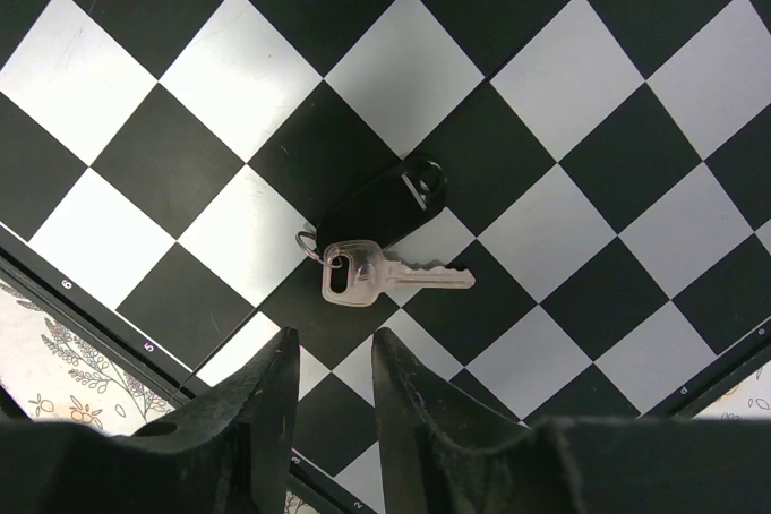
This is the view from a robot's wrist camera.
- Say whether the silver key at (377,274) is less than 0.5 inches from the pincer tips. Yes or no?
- no
